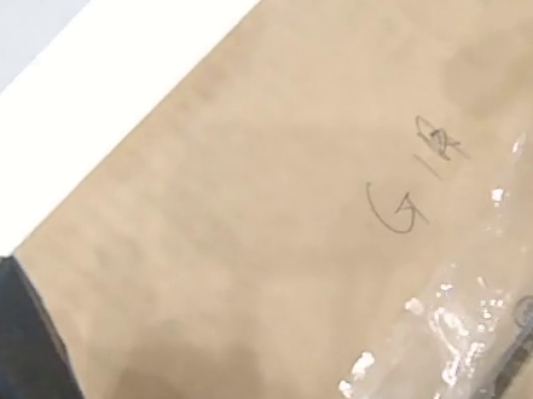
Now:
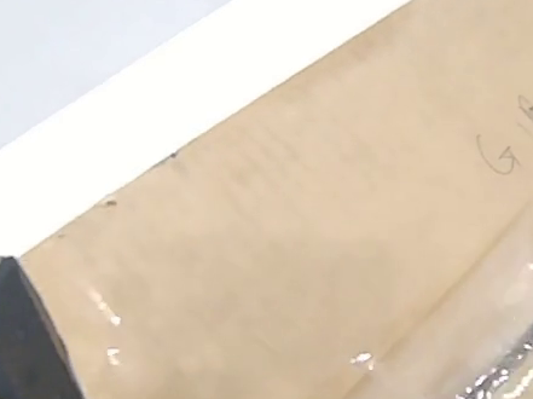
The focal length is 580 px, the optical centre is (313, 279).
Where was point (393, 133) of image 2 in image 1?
[256, 203]
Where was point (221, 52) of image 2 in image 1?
[118, 42]
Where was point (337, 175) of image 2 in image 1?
[191, 278]
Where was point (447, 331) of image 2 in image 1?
out of view
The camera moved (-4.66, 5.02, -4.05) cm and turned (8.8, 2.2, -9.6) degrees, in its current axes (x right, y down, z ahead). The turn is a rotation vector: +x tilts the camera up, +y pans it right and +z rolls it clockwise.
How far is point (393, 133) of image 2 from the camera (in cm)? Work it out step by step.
Match in image 1: (256, 203)
Lens distortion: small
Corrected for the turn = (256, 203) rotated by (-8.8, -2.2, 9.6) degrees = (240, 282)
Shift in x = 240 - 393 = -153 px
Pixels from centre = 240 - 313 = -73 px
Depth = (focal length × move right - pixels from centre × move ahead) / shift = (580 × (-4.66) - (-73) × (-4.05)) / (-153) = (-2702.8 - 295.65) / (-153) = -2998.45 / (-153) = 19.6 cm
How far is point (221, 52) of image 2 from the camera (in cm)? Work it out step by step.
Match in image 1: (118, 42)
Lens distortion: small
Corrected for the turn = (118, 42) rotated by (-8.8, -2.2, 9.6) degrees = (137, 109)
Shift in x = 137 - 221 = -84 px
Pixels from centre = 137 - 313 = -176 px
Depth = (focal length × move right - pixels from centre × move ahead) / shift = (580 × (-4.66) - (-176) × (-4.05)) / (-84) = (-2702.8 - 712.8) / (-84) = -3415.6 / (-84) = 40.7 cm
